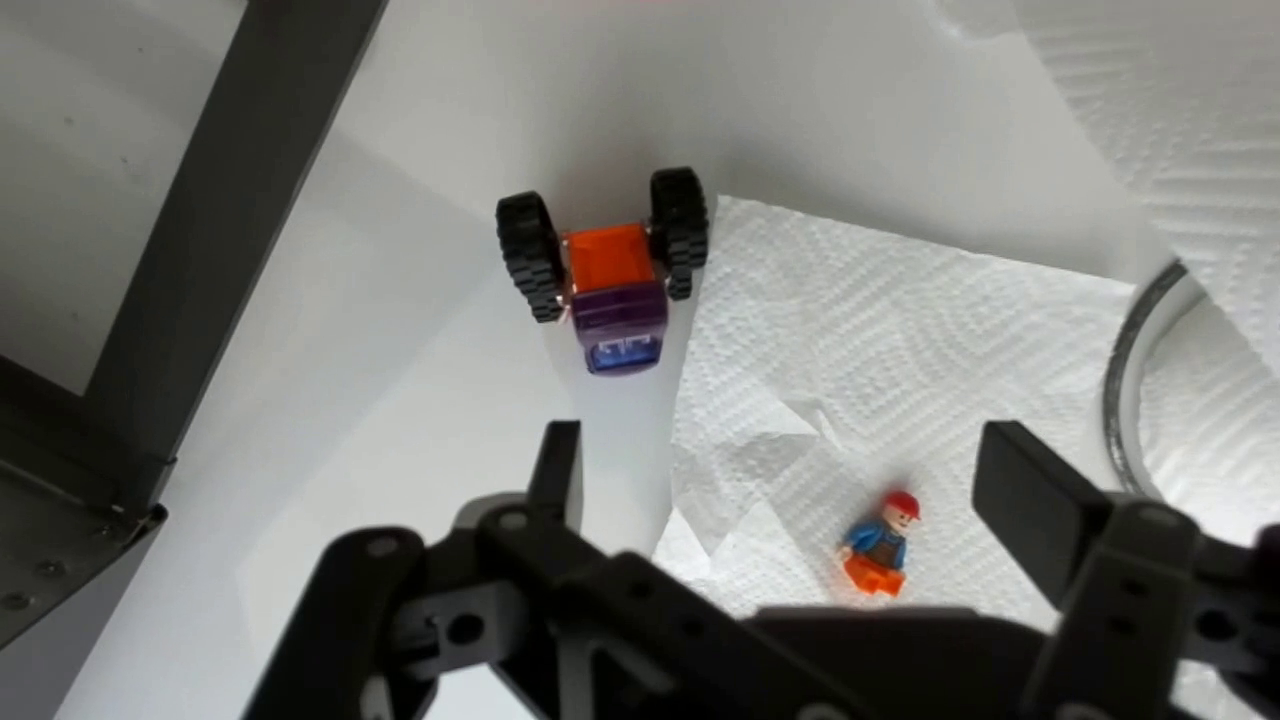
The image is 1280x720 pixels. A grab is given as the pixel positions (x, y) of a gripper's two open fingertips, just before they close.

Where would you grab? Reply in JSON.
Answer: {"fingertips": [[804, 533], [928, 587]]}

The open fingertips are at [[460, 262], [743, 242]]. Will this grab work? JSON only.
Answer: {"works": true}

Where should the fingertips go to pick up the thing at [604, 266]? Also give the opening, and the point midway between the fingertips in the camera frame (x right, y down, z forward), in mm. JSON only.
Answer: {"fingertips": [[524, 358], [728, 176]], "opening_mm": 80, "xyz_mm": [-6, -28, 215]}

